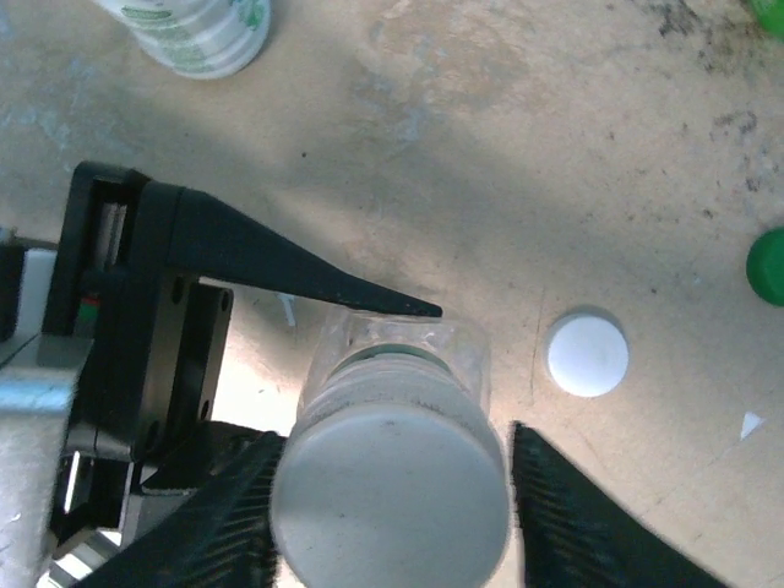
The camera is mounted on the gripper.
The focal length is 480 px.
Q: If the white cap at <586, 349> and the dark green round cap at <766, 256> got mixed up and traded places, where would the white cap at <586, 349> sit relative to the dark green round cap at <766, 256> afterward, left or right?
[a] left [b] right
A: b
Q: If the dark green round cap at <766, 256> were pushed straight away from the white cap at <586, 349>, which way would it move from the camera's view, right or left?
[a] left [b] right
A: b
